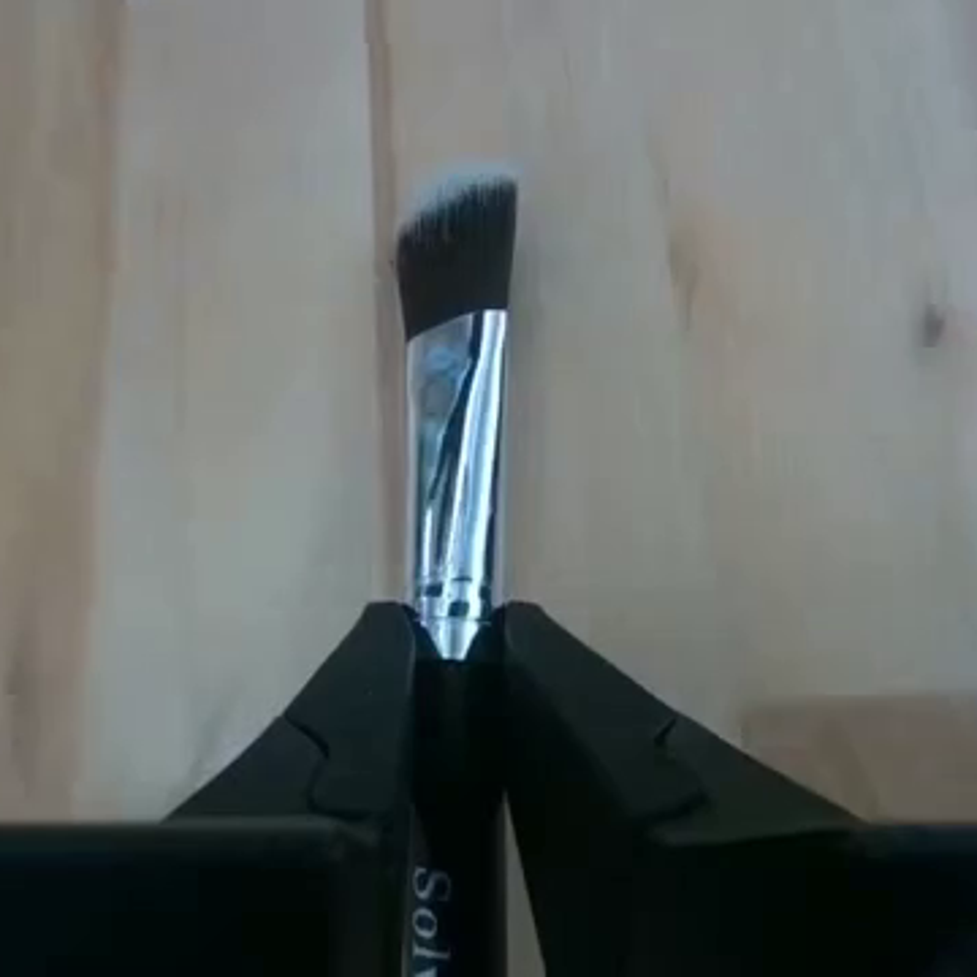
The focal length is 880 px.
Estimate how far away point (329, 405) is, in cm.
13.6
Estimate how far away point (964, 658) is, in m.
0.114
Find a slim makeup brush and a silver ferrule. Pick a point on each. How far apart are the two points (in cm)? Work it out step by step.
Slim makeup brush: at (460, 229), depth ≈ 11.9 cm
Silver ferrule: at (454, 351), depth ≈ 11.3 cm
Offset in the image plane ≈ 1.8 cm
Depth offset = 11.9 − 11.3 = 0.6 cm
Distance = √(offset in the image plane² + depth offset²) = √(1.8² + 0.6²) = 1.9 cm
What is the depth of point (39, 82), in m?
0.163
